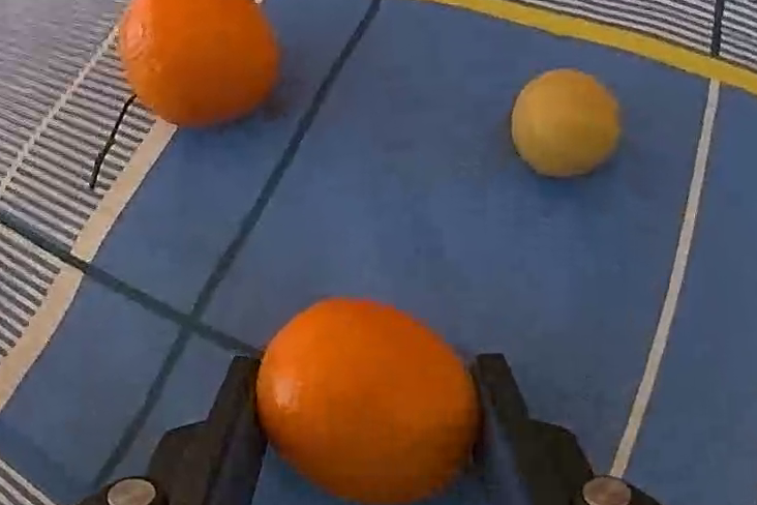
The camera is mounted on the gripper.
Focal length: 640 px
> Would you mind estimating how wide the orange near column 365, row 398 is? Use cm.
3.9 centimetres
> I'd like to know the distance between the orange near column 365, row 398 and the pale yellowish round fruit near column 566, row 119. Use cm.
7.1 centimetres
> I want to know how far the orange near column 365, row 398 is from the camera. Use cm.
9.6 centimetres
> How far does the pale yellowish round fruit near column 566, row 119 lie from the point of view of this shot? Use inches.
5.1 inches
